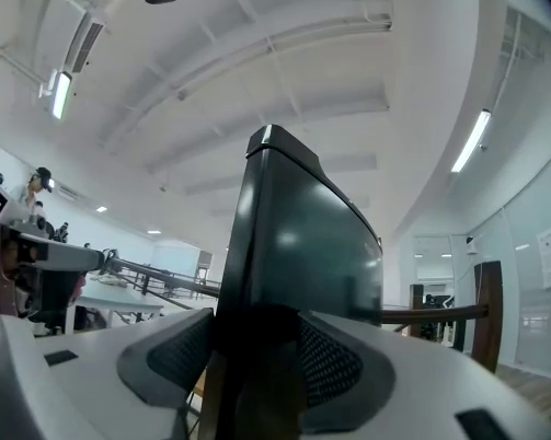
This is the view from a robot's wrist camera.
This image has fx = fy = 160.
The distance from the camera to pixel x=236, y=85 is 2.10 meters.
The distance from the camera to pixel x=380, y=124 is 2.49 meters.
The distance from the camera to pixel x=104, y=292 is 0.89 meters.
